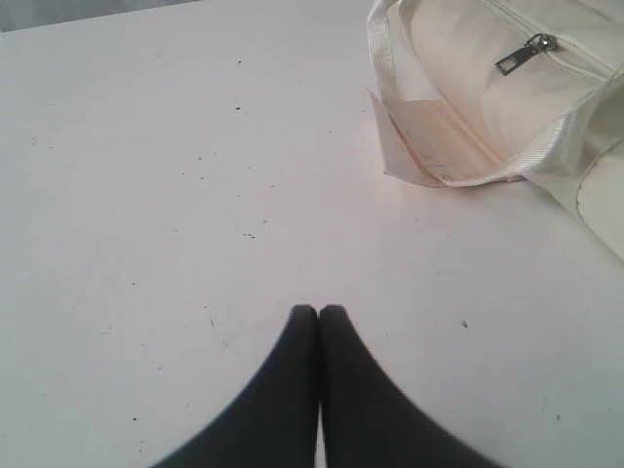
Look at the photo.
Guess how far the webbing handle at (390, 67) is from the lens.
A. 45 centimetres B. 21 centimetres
A
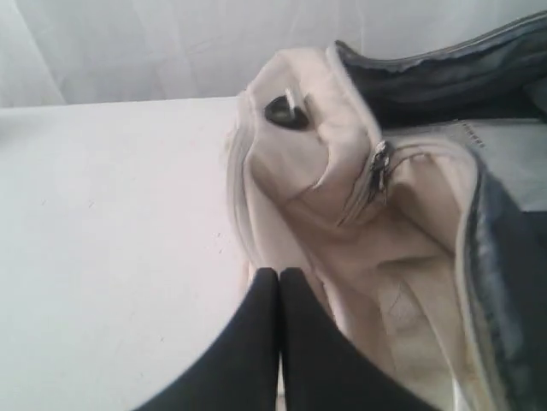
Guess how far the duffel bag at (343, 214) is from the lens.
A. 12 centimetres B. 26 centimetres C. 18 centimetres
B
